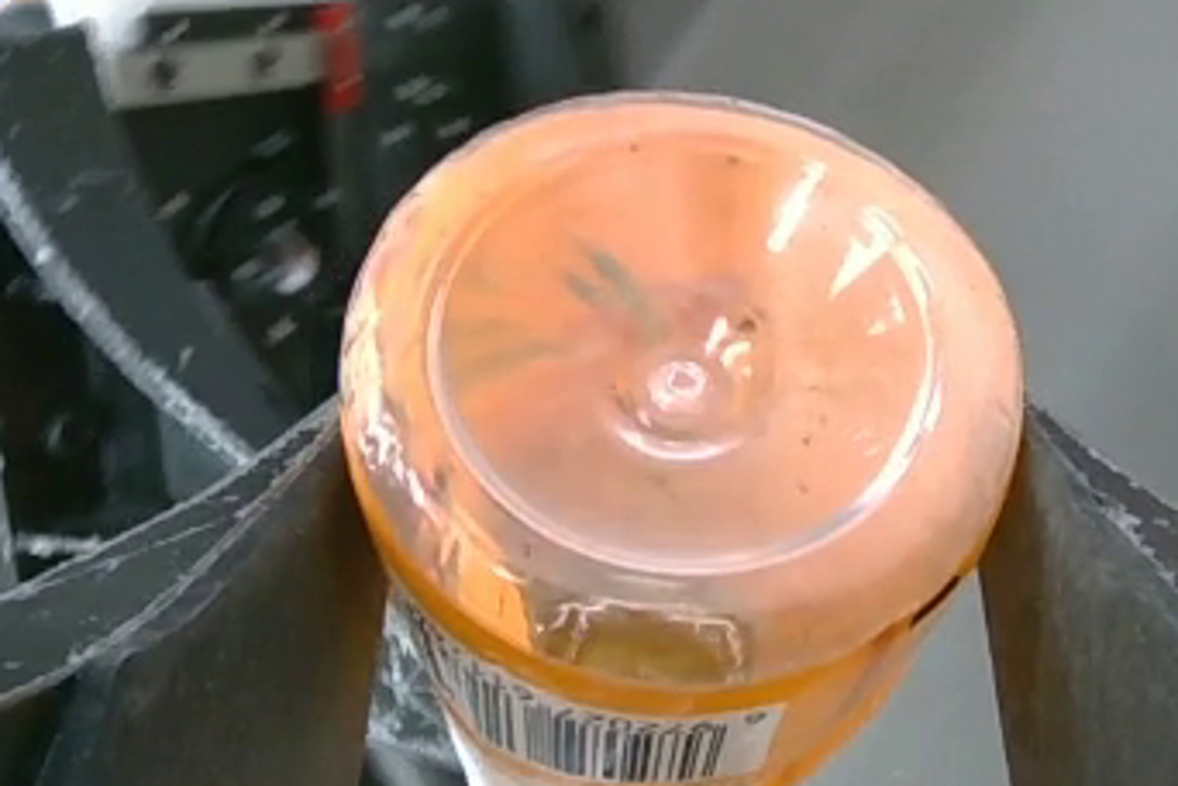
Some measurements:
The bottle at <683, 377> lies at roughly 12.1 cm from the camera.
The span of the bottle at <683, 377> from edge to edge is 6.0 cm.
